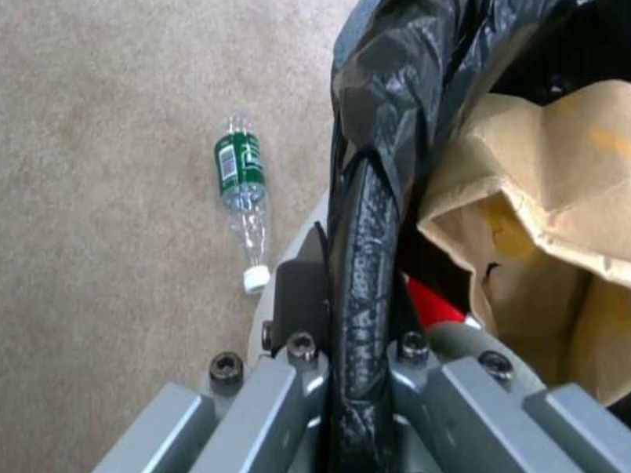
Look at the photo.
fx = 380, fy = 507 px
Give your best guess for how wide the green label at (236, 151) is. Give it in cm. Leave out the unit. 5.6
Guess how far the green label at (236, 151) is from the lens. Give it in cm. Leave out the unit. 47.9
